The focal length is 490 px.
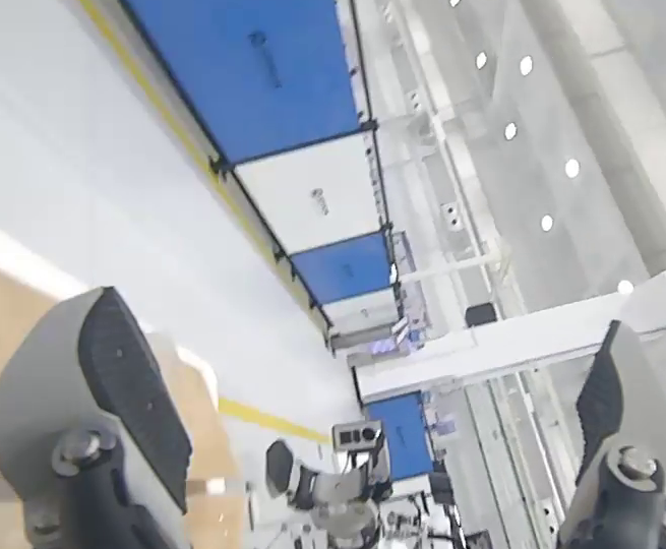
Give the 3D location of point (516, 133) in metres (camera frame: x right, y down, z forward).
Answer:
(2.673, -2.060, 7.019)

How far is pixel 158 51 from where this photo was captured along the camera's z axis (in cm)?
256.6

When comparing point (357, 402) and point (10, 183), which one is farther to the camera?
point (357, 402)

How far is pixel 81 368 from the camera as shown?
0.087 meters

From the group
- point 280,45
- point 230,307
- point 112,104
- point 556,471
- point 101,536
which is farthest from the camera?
point 556,471

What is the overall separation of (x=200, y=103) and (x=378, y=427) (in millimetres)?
2735

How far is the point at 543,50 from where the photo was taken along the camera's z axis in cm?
606.4

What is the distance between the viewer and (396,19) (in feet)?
23.164

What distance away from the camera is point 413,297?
21.726 ft

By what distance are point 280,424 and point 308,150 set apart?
194.2cm

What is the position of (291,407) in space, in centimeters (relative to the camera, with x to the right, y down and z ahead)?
(-33.2, 107.6, 390.2)

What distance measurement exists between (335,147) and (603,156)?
12.886 ft

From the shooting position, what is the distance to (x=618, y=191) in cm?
552.7

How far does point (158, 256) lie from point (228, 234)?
1.128 meters

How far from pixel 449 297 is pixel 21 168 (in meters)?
5.880

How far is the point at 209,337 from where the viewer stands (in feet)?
8.820

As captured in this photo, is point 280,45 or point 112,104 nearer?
point 112,104

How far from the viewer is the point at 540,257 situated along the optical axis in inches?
261.04

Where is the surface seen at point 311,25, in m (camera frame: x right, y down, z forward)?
(-0.109, -1.283, 2.564)

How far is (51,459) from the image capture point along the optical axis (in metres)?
0.080

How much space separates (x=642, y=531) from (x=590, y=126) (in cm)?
668.8

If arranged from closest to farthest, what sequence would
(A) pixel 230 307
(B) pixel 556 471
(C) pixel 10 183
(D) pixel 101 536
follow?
(D) pixel 101 536 < (C) pixel 10 183 < (A) pixel 230 307 < (B) pixel 556 471

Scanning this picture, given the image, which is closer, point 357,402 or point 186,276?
point 186,276
